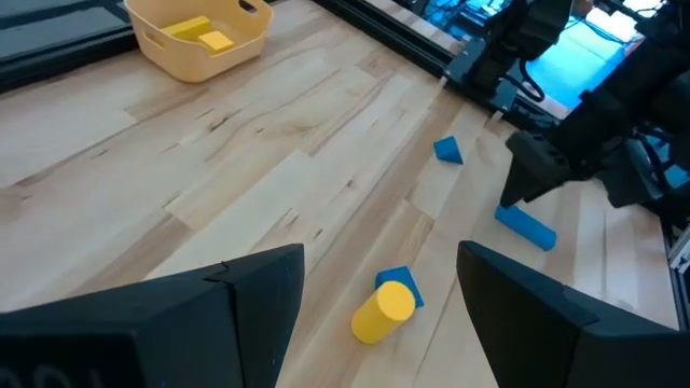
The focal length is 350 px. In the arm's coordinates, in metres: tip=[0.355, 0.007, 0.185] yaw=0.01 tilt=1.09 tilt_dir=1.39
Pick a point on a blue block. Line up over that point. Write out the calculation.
Blue block: pixel (511, 216)
Where the gripper would land: below the picture
Error right in the picture ≈ 0.263 m
Error up in the picture ≈ 0.204 m
Picture right, in the arm's axes = (cos(yaw), sin(yaw)) = (cos(0.01), sin(0.01)) = (1.000, 0.010)
Picture up, in the arm's axes = (-sin(yaw), cos(yaw)) = (-0.010, 1.000)
Move = error right × picture right + error up × picture up = 0.263 × (1.000, 0.010) + 0.204 × (-0.010, 1.000) = (0.261, 0.207) m
Goal = tip + move = (0.355, 0.007) + (0.261, 0.207) = (0.616, 0.214) m
Length of the move = √(0.261² + 0.207²) = 0.333 m
Lined up to begin with (within 0.02 m)? 0.333 ≥ 0.02, so no
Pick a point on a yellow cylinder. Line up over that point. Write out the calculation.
Yellow cylinder: pixel (386, 310)
Where the gripper would land: below the picture
Error right in the picture ≈ 0.065 m
Error up in the picture ≈ 0.043 m
Picture right, in the arm's axes = (cos(yaw), sin(yaw)) = (cos(0.01), sin(0.01)) = (1.000, 0.010)
Picture up, in the arm's axes = (-sin(yaw), cos(yaw)) = (-0.010, 1.000)
Move = error right × picture right + error up × picture up = 0.065 × (1.000, 0.010) + 0.043 × (-0.010, 1.000) = (0.065, 0.044) m
Goal = tip + move = (0.355, 0.007) + (0.065, 0.044) = (0.420, 0.051) m
Length of the move = √(0.065² + 0.044²) = 0.078 m
Lined up to begin with (within 0.02 m)? 0.078 ≥ 0.02, so no
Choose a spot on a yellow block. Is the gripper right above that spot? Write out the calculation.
Yellow block: pixel (217, 42)
Where the gripper would land: below the picture
Error right in the picture ≈ -0.122 m
Error up in the picture ≈ 0.349 m
Picture right, in the arm's axes = (cos(yaw), sin(yaw)) = (cos(0.01), sin(0.01)) = (1.000, 0.010)
Picture up, in the arm's axes = (-sin(yaw), cos(yaw)) = (-0.010, 1.000)
Move = error right × picture right + error up × picture up = -0.122 × (1.000, 0.010) + 0.349 × (-0.010, 1.000) = (-0.125, 0.348) m
Goal = tip + move = (0.355, 0.007) + (-0.125, 0.348) = (0.230, 0.355) m
Length of the move = √((-0.125)² + 0.348²) = 0.370 m
Lined up (within 0.02 m)? 0.370 ≥ 0.02, so no
